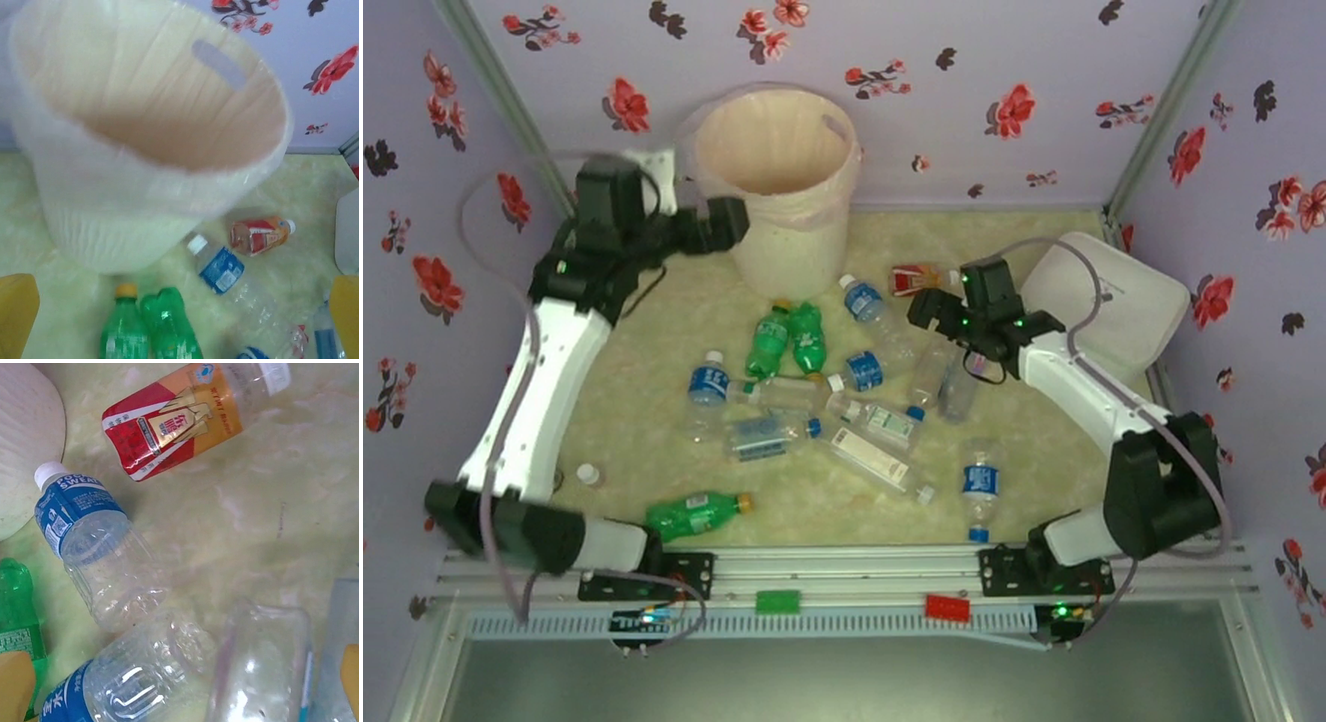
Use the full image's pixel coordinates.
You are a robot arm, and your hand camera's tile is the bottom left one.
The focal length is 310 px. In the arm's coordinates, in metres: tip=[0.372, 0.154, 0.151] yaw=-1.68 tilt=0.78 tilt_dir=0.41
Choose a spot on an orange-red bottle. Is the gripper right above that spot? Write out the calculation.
Orange-red bottle: at (178, 418)
Going straight down, the gripper lands at: (254, 639)
Error right in the image: about -0.038 m
Error up in the image: about 0.142 m
Image right, in the arm's axes = (cos(yaw), sin(yaw)) = (cos(-1.68), sin(-1.68)) = (-0.109, -0.994)
Image up, in the arm's axes = (-sin(yaw), cos(yaw)) = (0.994, -0.109)
Move = error right * image right + error up * image up = -0.038 * (-0.109, -0.994) + 0.142 * (0.994, -0.109) = (0.145, 0.022) m
Target = tip + move = (0.372, 0.154) + (0.145, 0.022) = (0.517, 0.176) m
Distance to move = sqrt(0.145^2 + 0.022^2) = 0.147 m
Lined up (within 0.02 m)? 0.147 >= 0.02, so no
